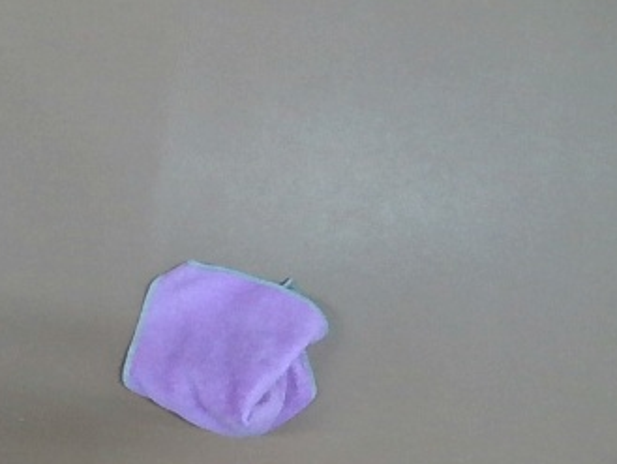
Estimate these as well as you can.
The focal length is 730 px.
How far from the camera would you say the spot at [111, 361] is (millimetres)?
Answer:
622
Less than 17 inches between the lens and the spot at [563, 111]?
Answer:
No
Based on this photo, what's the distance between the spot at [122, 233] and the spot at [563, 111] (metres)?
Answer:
0.398
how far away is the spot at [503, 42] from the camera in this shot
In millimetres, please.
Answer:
662
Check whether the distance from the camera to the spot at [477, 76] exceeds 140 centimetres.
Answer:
No
